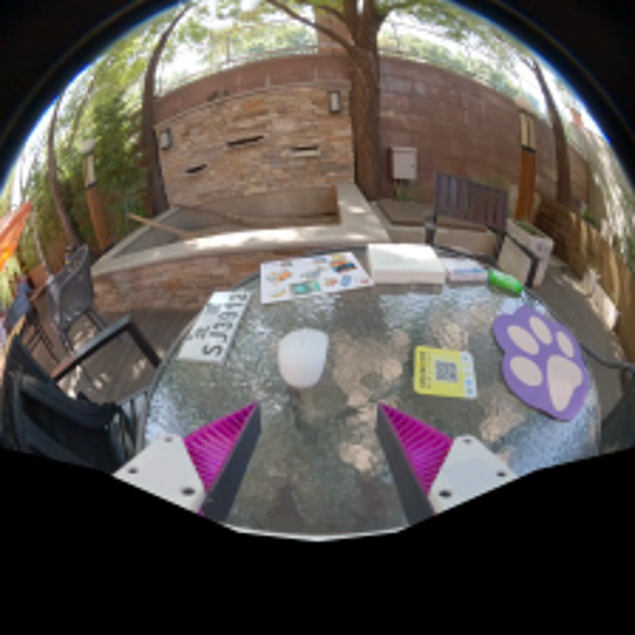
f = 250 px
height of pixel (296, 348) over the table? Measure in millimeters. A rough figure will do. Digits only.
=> 32
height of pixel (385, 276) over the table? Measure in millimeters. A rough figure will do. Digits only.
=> 16
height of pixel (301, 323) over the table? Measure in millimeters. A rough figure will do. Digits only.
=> 0
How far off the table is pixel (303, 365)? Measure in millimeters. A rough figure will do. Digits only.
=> 28
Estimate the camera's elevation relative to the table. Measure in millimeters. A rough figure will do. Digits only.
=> 257
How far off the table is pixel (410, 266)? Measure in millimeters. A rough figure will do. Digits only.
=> 30
